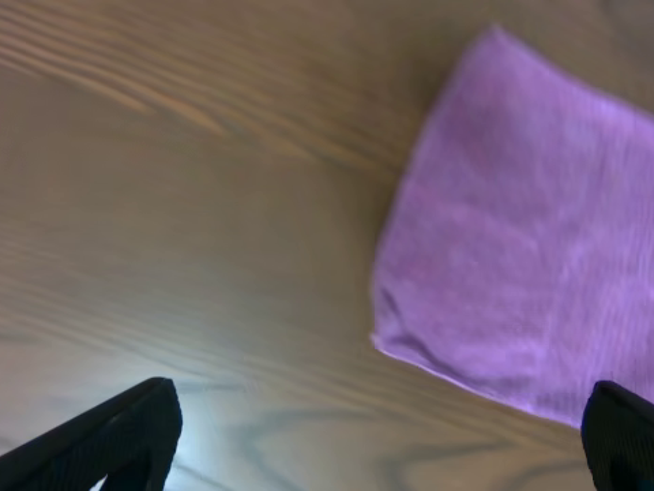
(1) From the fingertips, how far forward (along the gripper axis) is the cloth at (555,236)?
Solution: 281 mm
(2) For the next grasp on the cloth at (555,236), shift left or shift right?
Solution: right
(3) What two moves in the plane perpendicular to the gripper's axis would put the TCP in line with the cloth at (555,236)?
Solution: right 155 mm, down 90 mm
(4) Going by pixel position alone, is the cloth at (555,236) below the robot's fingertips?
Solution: no
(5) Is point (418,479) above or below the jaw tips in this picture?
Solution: below
